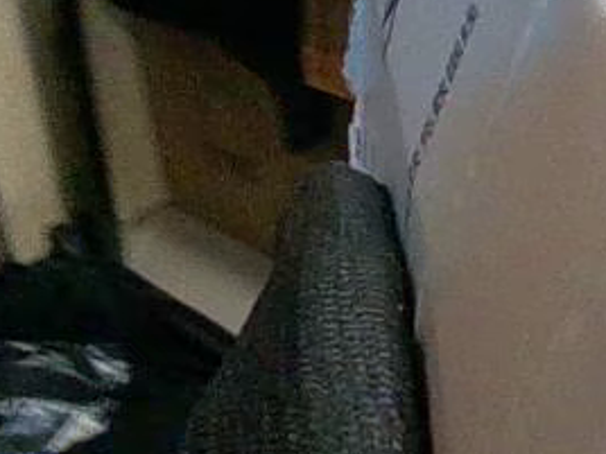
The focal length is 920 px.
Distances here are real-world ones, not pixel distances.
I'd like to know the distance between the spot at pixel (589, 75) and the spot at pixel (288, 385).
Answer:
1.2 in.
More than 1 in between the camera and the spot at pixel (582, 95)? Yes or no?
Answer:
Yes.
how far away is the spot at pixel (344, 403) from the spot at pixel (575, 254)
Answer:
0.7 in.
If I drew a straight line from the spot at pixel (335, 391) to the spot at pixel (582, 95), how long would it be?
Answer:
1.0 in.
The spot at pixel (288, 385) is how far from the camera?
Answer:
2.6 in.
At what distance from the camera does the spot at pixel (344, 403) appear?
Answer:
2.5 in.
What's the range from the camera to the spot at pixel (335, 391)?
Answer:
2.5 in.
